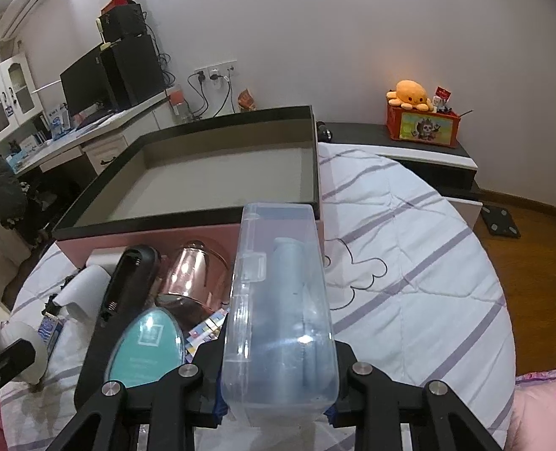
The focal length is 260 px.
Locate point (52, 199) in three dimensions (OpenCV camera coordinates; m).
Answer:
(-1.559, -0.246, 1.306)

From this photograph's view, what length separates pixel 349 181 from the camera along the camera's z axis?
0.274 metres

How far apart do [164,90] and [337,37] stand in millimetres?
924

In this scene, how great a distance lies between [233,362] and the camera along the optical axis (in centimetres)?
7.2

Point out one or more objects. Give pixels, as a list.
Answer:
- clear plastic case (282, 314)

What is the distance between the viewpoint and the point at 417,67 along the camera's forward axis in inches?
37.79

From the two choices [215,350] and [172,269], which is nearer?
[215,350]

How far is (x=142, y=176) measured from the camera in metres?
0.373

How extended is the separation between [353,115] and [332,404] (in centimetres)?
137.4

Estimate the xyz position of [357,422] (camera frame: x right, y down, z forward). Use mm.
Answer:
(25, 58, 59)

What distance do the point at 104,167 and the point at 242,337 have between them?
52.01 inches

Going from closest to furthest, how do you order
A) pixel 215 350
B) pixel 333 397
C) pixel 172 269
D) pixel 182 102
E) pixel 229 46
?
pixel 333 397
pixel 215 350
pixel 172 269
pixel 229 46
pixel 182 102

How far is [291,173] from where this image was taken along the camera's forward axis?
0.302m

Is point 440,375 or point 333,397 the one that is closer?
point 333,397

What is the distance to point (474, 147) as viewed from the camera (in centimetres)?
111.2

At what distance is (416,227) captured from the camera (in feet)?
0.691

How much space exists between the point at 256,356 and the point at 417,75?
1.395 metres

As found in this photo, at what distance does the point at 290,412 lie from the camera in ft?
0.219
